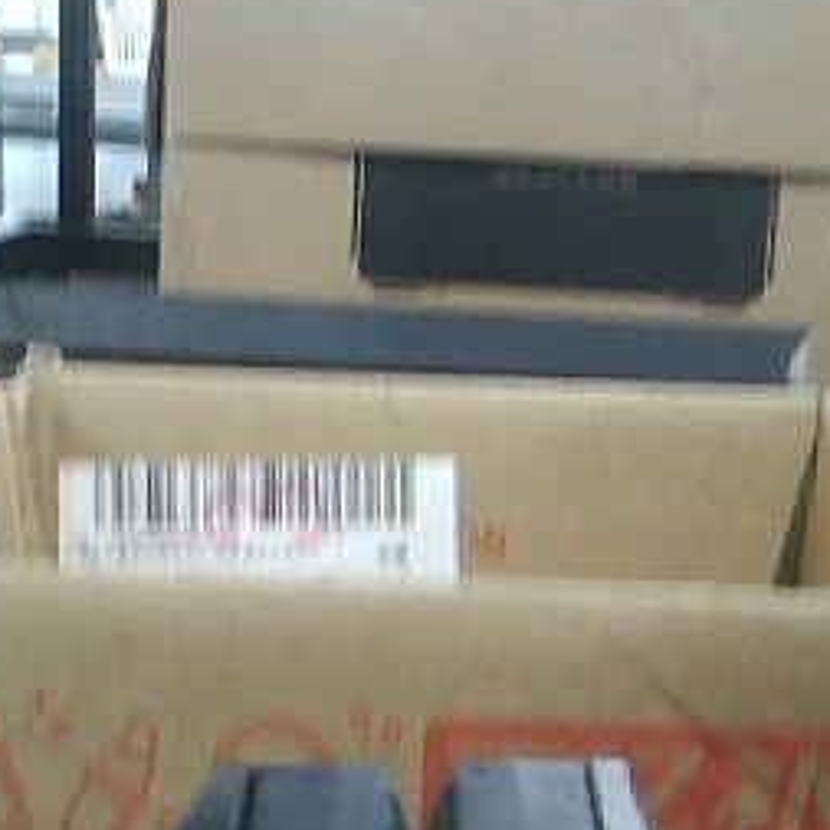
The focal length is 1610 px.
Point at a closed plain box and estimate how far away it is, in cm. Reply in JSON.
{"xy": [562, 57], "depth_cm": 87.8}
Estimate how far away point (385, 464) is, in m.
0.397
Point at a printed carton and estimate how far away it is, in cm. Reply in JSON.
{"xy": [34, 644], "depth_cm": 25.3}
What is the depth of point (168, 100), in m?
0.871
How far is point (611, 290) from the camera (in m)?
0.902
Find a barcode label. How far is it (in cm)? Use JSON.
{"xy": [257, 513], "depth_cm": 39.3}
